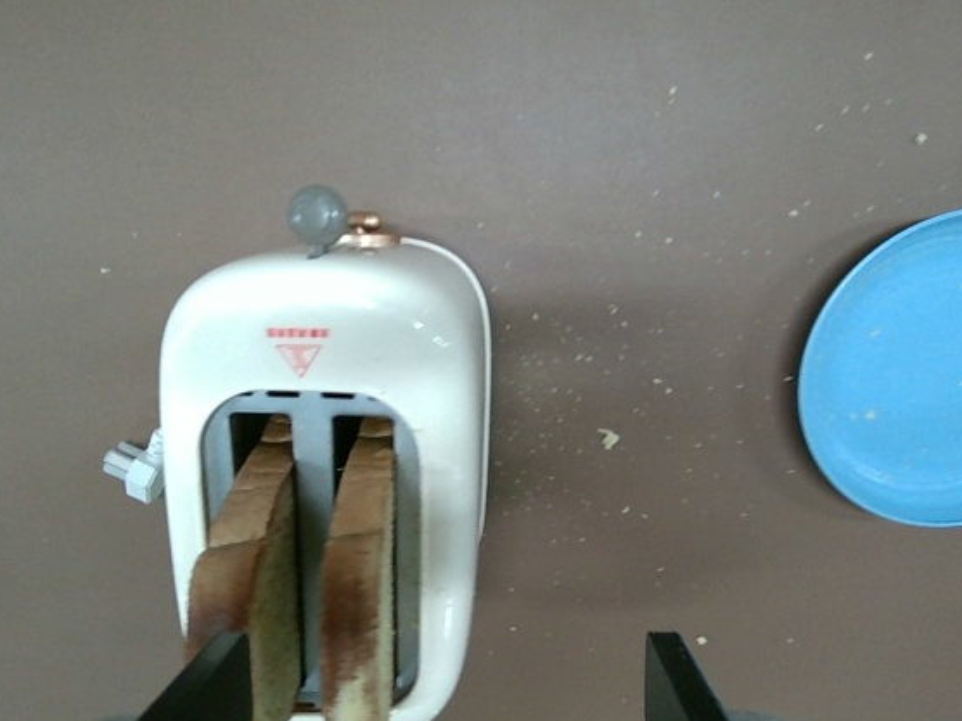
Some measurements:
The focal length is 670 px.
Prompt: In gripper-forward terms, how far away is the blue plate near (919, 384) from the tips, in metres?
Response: 0.259 metres or so.

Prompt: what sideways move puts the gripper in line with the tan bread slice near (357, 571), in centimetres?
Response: That's 3.2 centimetres left.

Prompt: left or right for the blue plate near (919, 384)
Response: Right!

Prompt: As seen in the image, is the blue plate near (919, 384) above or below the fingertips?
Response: In the image, the blue plate near (919, 384) is above the fingertips.

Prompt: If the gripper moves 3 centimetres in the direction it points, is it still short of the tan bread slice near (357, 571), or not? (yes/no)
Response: yes

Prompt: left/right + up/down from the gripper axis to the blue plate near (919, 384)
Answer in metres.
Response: Move the gripper 0.278 metres right and 0.045 metres up.

